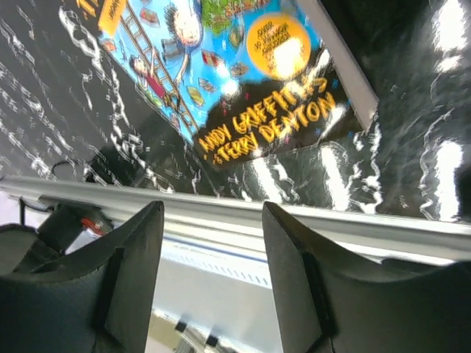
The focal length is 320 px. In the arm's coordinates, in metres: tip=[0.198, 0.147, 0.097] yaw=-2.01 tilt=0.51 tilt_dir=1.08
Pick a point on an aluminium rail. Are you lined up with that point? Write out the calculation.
Aluminium rail: at (220, 212)
Where the gripper would land: (270, 120)
Error right in the picture ≈ -0.046 m
Error up in the picture ≈ -0.163 m
Picture right, in the arm's axes = (cos(yaw), sin(yaw)) = (cos(-2.01), sin(-2.01)) = (-0.425, -0.905)
Picture up, in the arm's axes = (-sin(yaw), cos(yaw)) = (0.905, -0.425)
Move = error right * picture right + error up * picture up = -0.046 * (-0.425, -0.905) + (-0.163) * (0.905, -0.425) = (-0.128, 0.111) m
New position = tip + move = (0.198, 0.147) + (-0.128, 0.111) = (0.070, 0.258) m
Length of the move = sqrt((-0.128)^2 + 0.111^2) = 0.169 m
Lined up (within 0.02 m)? 0.169 >= 0.02, so no
